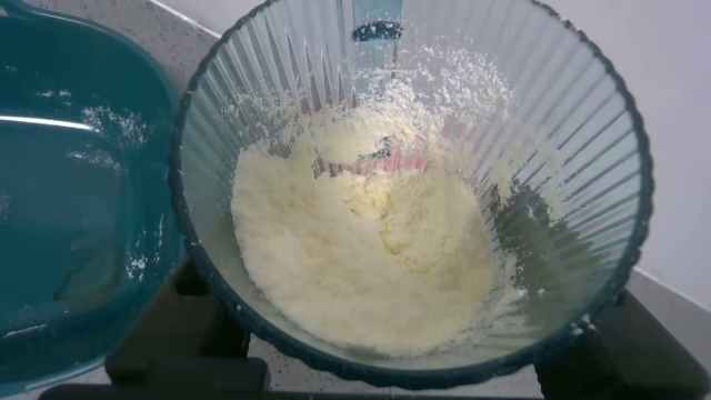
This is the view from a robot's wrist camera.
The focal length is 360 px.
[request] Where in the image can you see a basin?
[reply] (79, 222)
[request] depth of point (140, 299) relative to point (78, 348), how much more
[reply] By about 1.3 inches.
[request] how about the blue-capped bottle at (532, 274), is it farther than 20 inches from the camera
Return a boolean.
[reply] I can't answer that: there isn't a blue-capped bottle in the photo.
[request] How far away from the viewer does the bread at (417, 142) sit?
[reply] I can't spot any bread.
